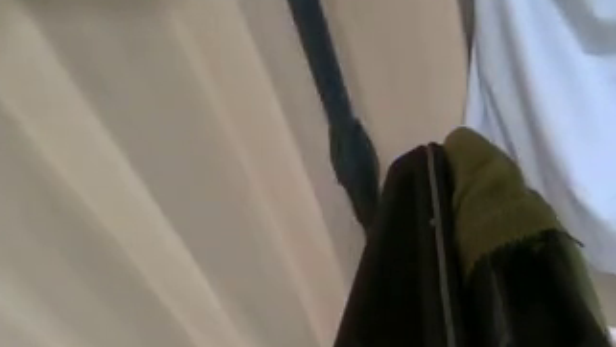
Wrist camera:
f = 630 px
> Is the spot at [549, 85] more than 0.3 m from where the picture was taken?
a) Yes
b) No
a
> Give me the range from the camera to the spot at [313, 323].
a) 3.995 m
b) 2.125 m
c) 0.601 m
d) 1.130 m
d
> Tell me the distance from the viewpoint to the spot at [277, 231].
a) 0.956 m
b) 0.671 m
a
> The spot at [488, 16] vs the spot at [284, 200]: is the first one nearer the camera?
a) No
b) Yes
b
